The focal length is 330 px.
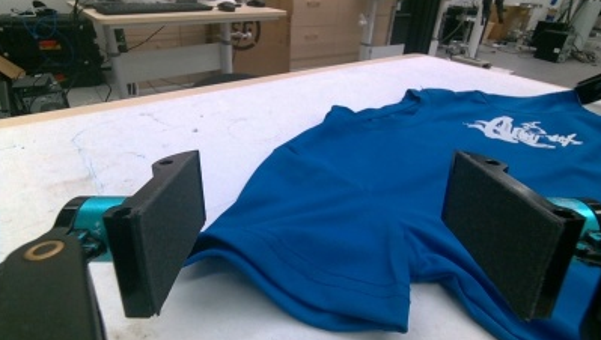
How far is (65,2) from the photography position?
209.2 cm

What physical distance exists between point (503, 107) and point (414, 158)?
0.205 m

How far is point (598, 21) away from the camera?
3617 millimetres

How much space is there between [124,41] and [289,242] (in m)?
1.648

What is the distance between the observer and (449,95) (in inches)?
15.30

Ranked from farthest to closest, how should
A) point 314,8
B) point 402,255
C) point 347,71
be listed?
point 314,8 > point 347,71 > point 402,255

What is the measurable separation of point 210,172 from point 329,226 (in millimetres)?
103

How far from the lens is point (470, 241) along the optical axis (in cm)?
9.6

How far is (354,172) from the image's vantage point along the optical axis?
0.247 meters

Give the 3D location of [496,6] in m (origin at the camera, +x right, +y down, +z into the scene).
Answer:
(1.972, -1.648, 3.283)

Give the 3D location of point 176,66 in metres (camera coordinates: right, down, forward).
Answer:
(-0.641, -0.536, 1.677)

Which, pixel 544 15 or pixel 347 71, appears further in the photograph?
pixel 544 15

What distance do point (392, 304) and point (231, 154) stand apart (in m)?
0.172

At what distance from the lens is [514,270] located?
78mm

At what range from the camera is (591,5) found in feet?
11.323

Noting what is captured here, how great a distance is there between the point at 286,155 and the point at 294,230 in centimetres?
8.8

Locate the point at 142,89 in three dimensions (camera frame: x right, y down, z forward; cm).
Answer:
(-101.8, -51.9, 207.5)

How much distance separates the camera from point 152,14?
1.391 m

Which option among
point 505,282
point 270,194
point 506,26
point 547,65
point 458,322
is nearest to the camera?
point 505,282

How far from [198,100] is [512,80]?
1.612 ft

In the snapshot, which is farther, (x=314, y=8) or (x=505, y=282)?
(x=314, y=8)

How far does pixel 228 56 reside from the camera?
175.3 centimetres

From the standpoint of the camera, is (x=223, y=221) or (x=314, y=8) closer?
(x=223, y=221)
